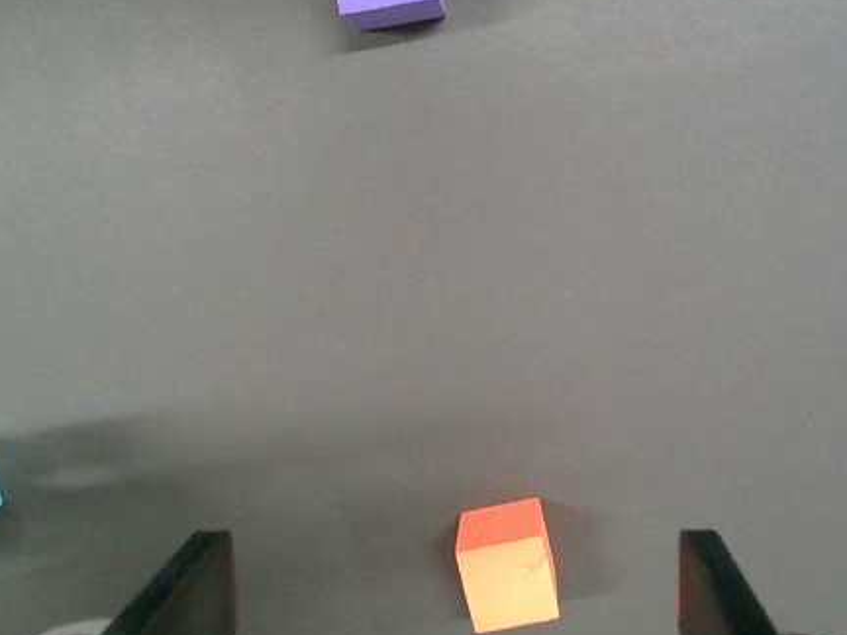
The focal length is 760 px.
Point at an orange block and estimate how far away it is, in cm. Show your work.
Position in the image: (508, 565)
Edge pixels: (494, 507), (518, 628)
Apparent size = √((518 - 494)² + (628 - 507)²) = 123 px
Physical size ≈ 8.4 cm
Depth = focal length · physical size / apparent size = 760 · 8.4 / 123 = 51.9 cm
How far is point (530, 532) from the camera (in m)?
0.531
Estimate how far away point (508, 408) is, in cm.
56.1
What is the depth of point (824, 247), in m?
0.535
